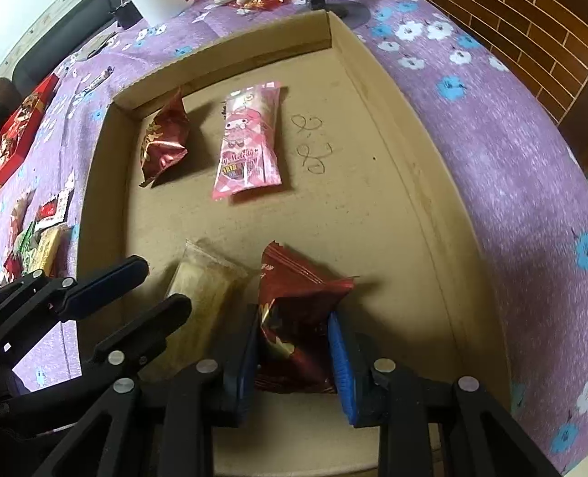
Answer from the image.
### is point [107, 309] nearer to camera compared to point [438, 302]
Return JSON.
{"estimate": false}

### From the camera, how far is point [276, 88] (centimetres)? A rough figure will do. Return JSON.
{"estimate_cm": 18}

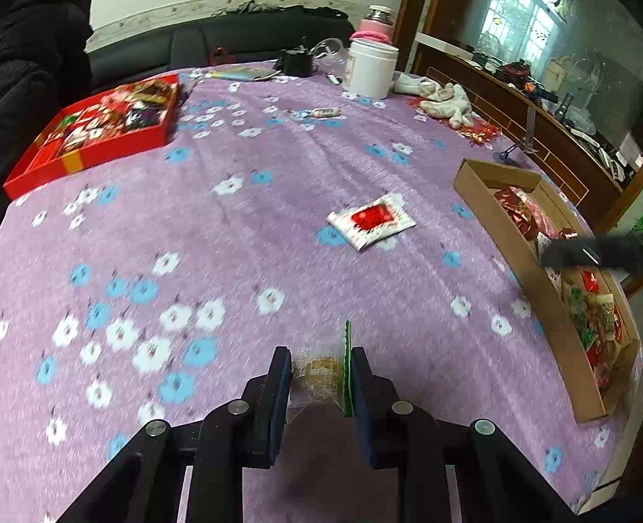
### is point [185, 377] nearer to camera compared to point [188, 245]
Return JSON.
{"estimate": true}

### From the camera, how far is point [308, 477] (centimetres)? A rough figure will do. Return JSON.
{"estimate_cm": 11}

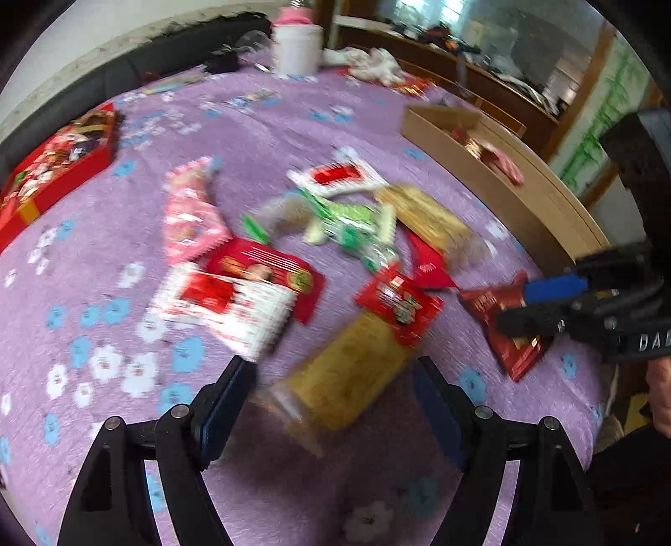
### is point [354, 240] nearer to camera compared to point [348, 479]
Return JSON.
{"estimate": false}

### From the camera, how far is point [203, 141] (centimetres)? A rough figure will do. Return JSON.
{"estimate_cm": 21}

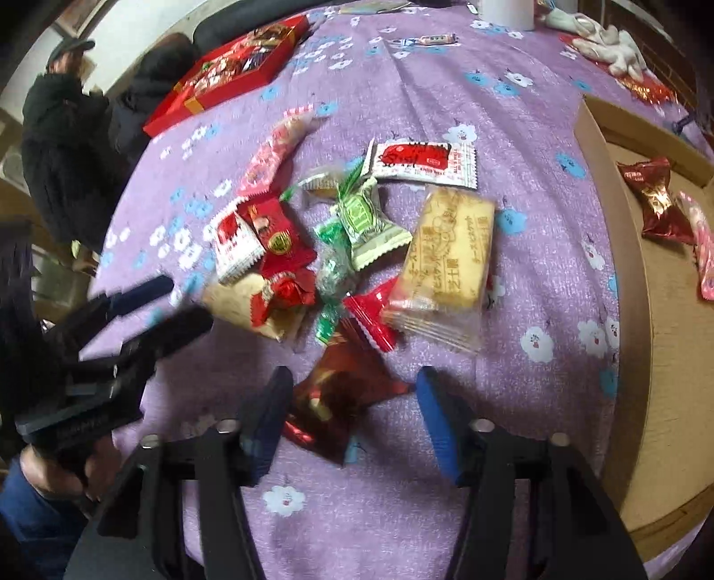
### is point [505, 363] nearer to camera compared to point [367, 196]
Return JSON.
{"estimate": true}

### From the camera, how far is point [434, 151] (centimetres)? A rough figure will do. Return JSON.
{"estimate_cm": 15}

